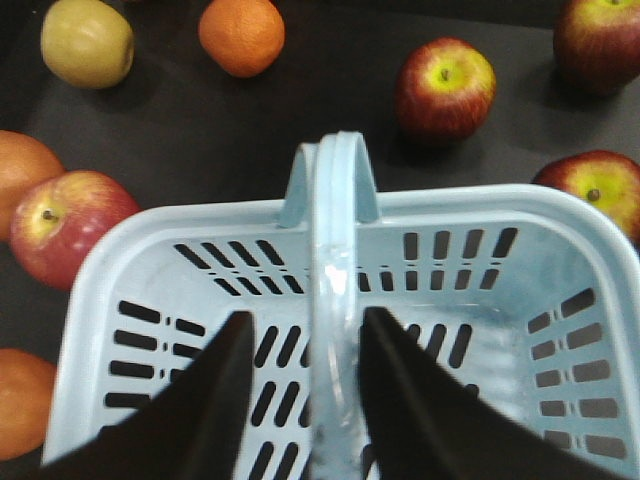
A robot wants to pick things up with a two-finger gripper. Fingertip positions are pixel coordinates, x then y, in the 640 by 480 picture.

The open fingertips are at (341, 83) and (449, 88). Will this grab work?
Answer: No

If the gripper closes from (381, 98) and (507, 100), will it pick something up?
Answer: Yes

